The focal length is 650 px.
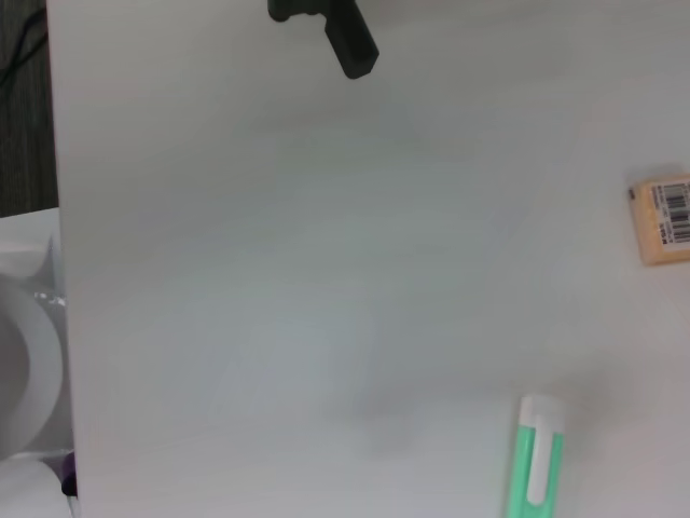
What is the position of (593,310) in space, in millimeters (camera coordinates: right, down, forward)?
(91, 19, 249)

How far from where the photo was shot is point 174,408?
0.820 feet

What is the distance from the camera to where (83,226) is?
26.7 cm

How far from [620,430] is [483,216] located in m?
0.093

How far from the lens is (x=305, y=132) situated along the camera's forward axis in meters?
0.270

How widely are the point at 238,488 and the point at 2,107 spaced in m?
0.966

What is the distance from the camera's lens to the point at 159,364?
0.254 m

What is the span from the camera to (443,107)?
26.9cm

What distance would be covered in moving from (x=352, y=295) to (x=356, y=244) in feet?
0.067

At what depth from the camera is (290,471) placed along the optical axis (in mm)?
243

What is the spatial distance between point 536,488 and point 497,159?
4.91 inches

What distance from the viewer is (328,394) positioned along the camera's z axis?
24.8cm

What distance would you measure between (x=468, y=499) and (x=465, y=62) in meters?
0.172

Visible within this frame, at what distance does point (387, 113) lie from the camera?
270 millimetres

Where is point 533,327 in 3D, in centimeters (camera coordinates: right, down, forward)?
(6.9, 2.5, 24.9)

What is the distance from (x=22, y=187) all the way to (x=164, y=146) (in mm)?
818

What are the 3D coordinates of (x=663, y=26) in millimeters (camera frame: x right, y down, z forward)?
(128, -96, 271)

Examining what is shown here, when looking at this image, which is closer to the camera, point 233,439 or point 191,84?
point 233,439

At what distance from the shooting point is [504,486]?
0.779ft
